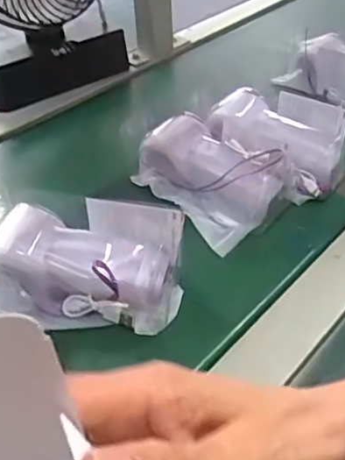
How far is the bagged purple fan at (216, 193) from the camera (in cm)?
57.7
